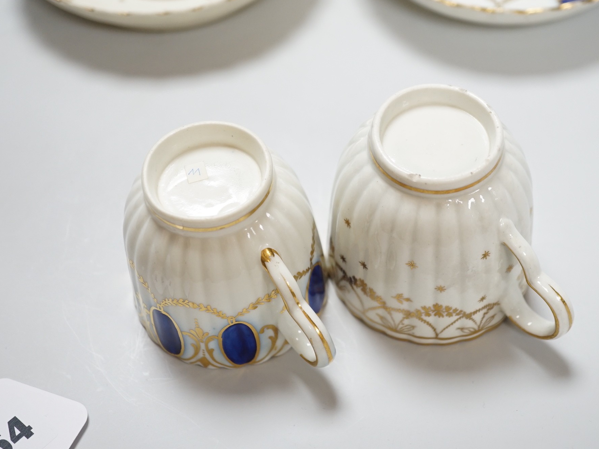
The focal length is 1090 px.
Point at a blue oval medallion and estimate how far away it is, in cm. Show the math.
Location: (316, 288)
Edges: (316, 312), (317, 263)
Apparent size = sqrt((317 - 316)**2 + (312 - 263)**2) = 49 px
True size ~ 1.8 cm
Distance = focal length * true size / apparent size = 1090 * 1.8 / 49 = 40.0 cm
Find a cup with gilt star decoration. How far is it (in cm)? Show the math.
Location: (437, 224)
Edges: (396, 94), (476, 336)
Apparent size = sqrt((476 - 396)**2 + (336 - 94)**2) = 255 px
True size ~ 8.5 cm
Distance = focal length * true size / apparent size = 1090 * 8.5 / 255 = 36.3 cm
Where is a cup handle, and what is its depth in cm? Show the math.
Location: (298, 315)
Edges: (266, 248), (322, 367)
Apparent size = sqrt((322 - 266)**2 + (367 - 248)**2) = 132 px
True size ~ 4.3 cm
Distance = focal length * true size / apparent size = 1090 * 4.3 / 132 = 35.5 cm
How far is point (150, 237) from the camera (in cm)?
35.2
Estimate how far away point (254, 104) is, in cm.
47.7
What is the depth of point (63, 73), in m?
0.492
